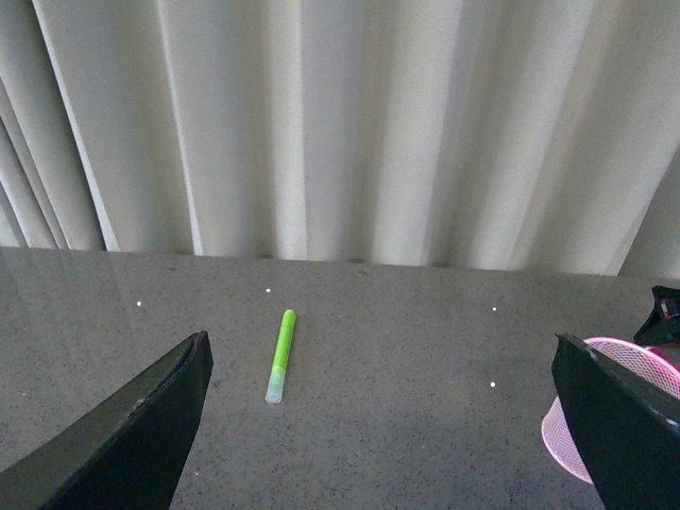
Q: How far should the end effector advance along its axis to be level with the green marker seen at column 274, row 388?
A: 9 in.
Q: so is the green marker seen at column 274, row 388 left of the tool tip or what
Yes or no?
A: Yes.
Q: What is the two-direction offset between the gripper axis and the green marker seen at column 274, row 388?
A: Left 3 in, down 10 in.
